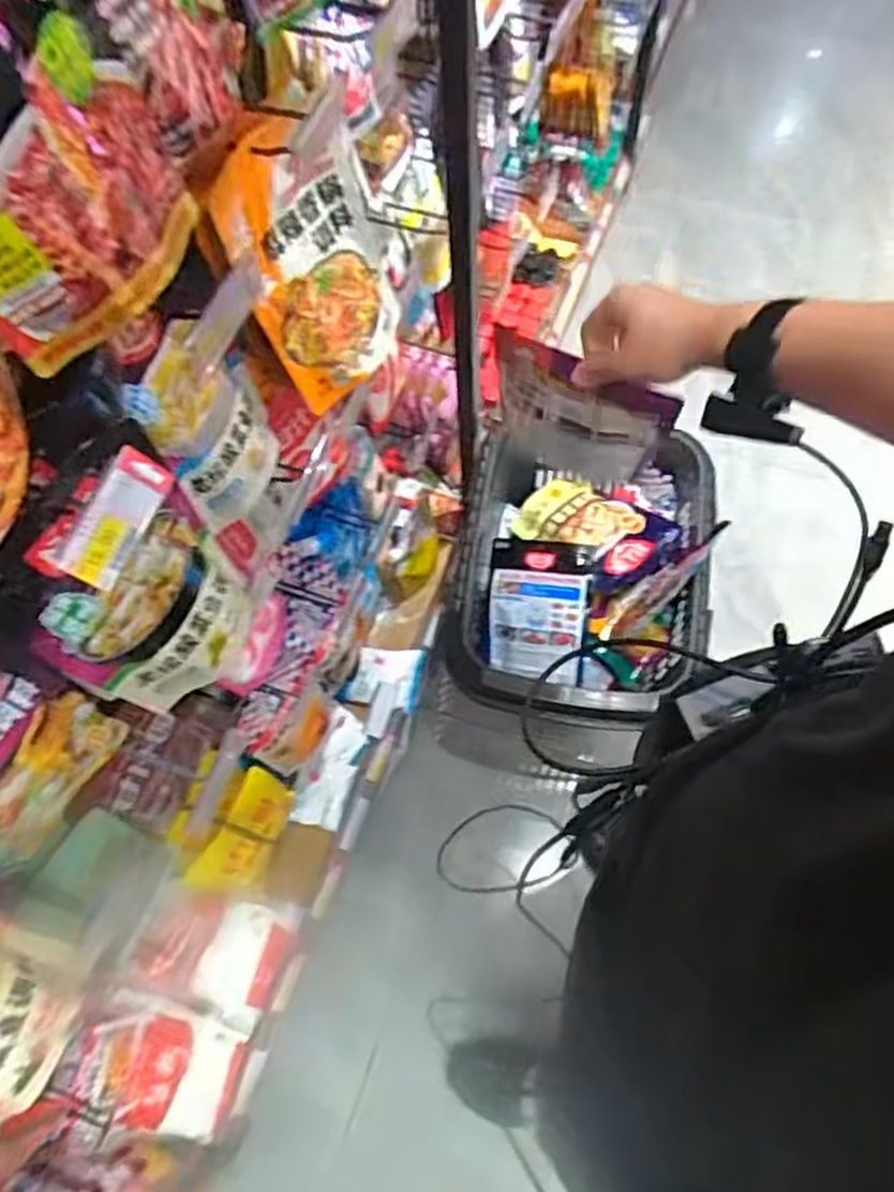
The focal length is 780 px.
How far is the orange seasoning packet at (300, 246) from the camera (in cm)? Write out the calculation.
Edge pixels: (246, 115), (364, 382)
True size ≈ 28.8 cm
Size in the image = √((364 - 246)² + (382 - 115)²) = 292 px
Depth = focal length × true size / size in the image = 780 × 28.8 / 292 = 76.9 cm
